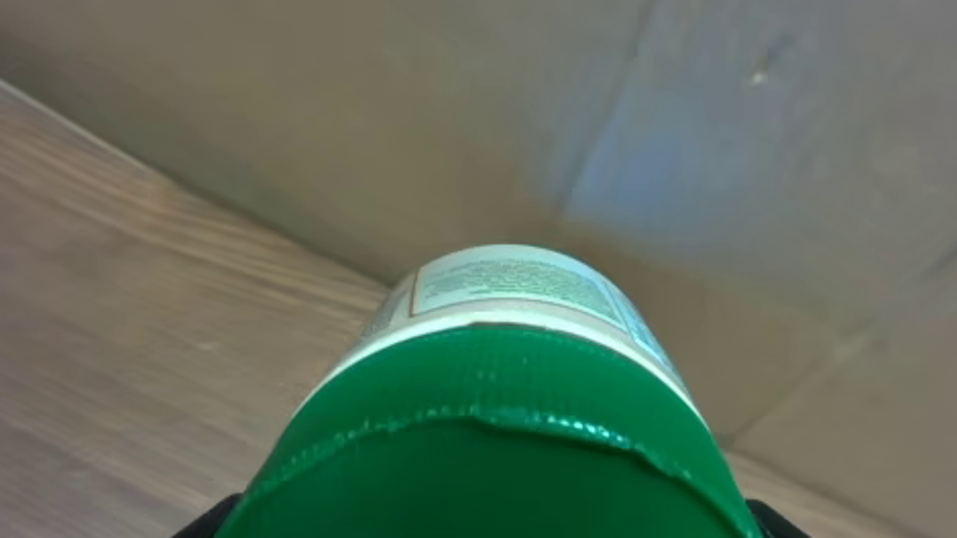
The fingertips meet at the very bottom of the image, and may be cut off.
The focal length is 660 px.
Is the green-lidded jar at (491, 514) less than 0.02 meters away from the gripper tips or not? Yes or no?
no
